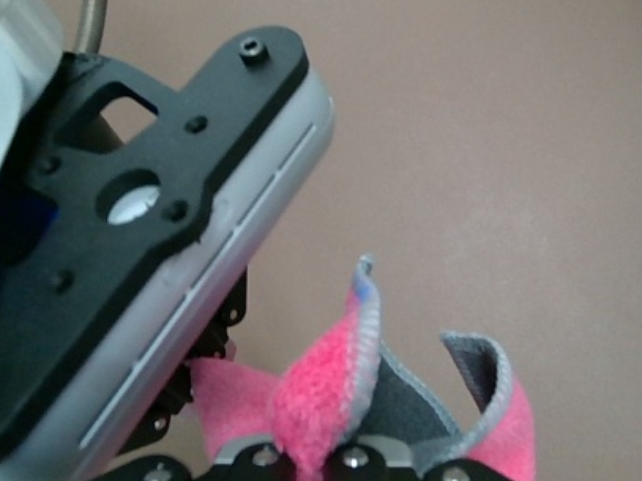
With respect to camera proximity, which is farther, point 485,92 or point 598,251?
point 485,92

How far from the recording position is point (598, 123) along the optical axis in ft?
1.617

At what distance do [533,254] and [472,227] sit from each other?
0.053 m

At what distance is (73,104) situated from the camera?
0.526ft

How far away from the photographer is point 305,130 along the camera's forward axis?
0.501ft

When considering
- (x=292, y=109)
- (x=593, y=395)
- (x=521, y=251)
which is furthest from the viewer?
(x=521, y=251)

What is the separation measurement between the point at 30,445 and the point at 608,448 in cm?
42.5

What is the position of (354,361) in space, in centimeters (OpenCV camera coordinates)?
(0.7, 2.6, 13.6)

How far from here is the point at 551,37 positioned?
0.519m

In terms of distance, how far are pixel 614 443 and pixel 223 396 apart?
375 mm

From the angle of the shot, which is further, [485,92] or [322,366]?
[485,92]

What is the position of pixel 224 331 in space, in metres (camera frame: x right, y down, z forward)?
(-0.031, 0.029, 0.205)

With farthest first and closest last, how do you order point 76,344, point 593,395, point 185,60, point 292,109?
point 185,60 → point 593,395 → point 292,109 → point 76,344

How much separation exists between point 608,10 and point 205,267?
515mm

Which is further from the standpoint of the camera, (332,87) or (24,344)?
(332,87)

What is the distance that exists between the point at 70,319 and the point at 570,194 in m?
0.442

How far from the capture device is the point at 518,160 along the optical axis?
19.68 inches

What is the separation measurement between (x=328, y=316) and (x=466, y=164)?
0.559ft

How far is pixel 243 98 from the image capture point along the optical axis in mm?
147

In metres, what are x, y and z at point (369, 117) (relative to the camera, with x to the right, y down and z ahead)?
(0.044, -0.110, 0.536)

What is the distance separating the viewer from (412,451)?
0.137m

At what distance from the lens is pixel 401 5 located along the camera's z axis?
557 mm

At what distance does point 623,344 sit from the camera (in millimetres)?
450
